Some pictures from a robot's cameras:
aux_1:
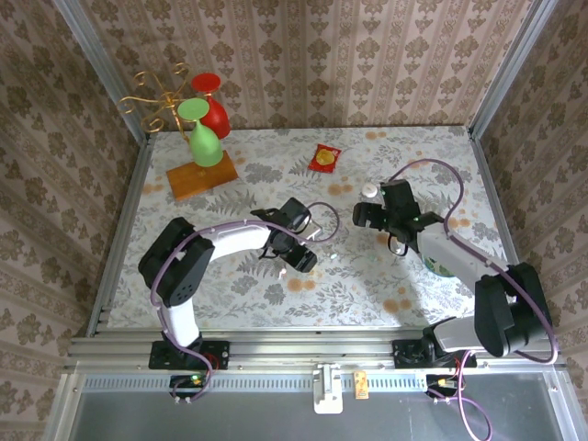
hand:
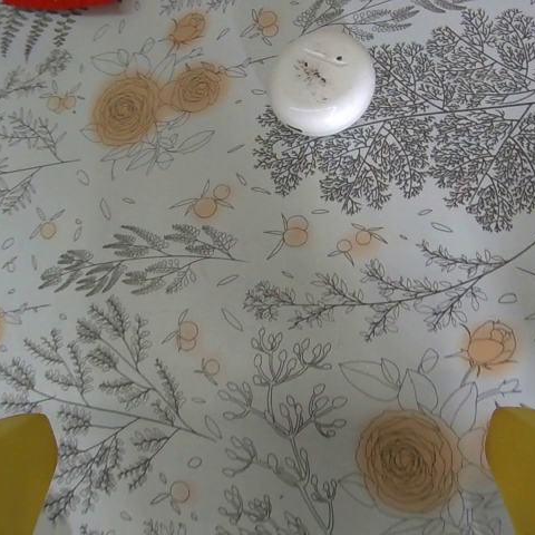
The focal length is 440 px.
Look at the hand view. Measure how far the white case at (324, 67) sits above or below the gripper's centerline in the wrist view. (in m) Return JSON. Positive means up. {"up_m": 0.071}
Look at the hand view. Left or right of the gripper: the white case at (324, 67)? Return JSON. {"result": "right"}
